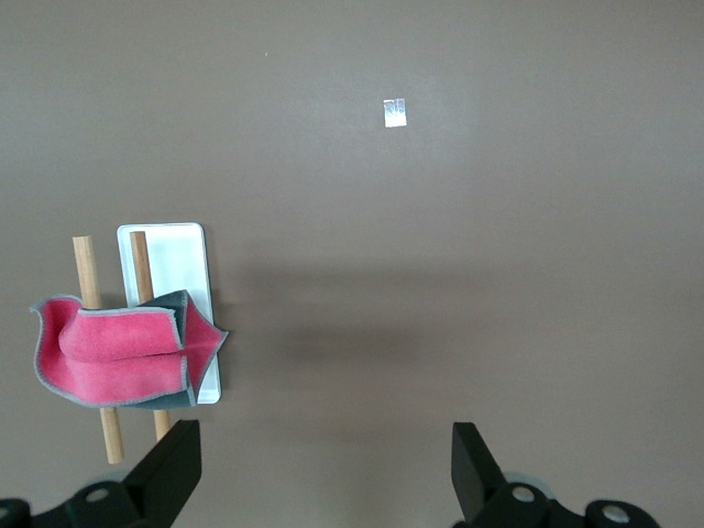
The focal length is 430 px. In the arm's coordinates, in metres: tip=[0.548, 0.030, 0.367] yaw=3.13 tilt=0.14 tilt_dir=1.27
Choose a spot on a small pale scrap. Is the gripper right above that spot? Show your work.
Small pale scrap: at (395, 111)
Where the gripper would land: (359, 252)
Error right in the image: about 0.045 m
Error up in the image: about 0.165 m
Image right, in the arm's axes = (cos(yaw), sin(yaw)) = (cos(3.13), sin(3.13)) = (-1.000, 0.012)
Image up, in the arm's axes = (-sin(yaw), cos(yaw)) = (-0.012, -1.000)
Move = error right * image right + error up * image up = 0.045 * (-1.000, 0.012) + 0.165 * (-0.012, -1.000) = (-0.047, -0.164) m
New position = tip + move = (0.548, 0.030) + (-0.047, -0.164) = (0.501, -0.134) m
Length of the move = sqrt((-0.047)^2 + (-0.164)^2) = 0.171 m
Lined up (within 0.02 m)? 0.171 >= 0.02, so no
